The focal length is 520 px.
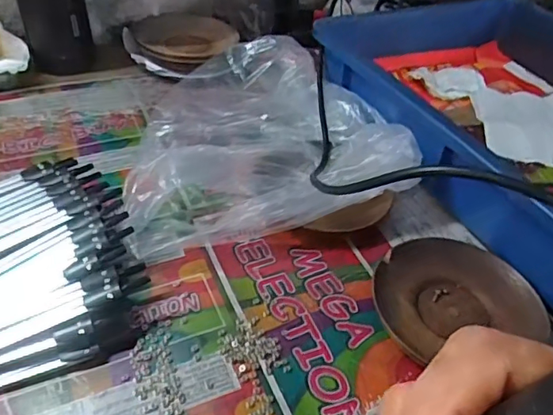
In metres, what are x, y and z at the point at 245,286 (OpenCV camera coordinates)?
(-0.022, 0.056, 0.369)

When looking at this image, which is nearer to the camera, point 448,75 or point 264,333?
point 264,333

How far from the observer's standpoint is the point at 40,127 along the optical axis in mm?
489

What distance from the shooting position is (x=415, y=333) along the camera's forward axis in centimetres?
34.5

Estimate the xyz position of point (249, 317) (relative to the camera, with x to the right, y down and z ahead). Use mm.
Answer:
(-19, 75, 350)

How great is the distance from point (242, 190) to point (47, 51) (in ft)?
0.949

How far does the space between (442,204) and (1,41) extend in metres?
0.471

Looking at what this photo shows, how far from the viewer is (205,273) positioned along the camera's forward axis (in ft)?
1.232

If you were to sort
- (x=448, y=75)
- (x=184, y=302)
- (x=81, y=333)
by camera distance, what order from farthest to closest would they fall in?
(x=448, y=75) > (x=184, y=302) > (x=81, y=333)

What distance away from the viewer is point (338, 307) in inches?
14.31

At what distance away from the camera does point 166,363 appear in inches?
12.64

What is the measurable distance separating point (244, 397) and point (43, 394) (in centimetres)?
11.7

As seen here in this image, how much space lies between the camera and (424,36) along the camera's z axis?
23.71 inches

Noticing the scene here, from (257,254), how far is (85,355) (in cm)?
14.0

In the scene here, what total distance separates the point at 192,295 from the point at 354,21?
339mm

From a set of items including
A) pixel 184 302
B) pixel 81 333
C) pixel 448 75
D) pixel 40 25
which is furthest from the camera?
pixel 448 75

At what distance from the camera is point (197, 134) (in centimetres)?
45.5

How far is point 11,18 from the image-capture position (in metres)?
0.557

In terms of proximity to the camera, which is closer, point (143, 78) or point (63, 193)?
point (63, 193)

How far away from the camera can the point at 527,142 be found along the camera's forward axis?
1.622 ft

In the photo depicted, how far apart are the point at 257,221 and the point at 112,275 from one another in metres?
0.115

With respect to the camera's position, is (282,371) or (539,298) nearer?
(282,371)

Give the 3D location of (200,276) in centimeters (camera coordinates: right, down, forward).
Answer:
(-5.5, 5.0, 37.4)
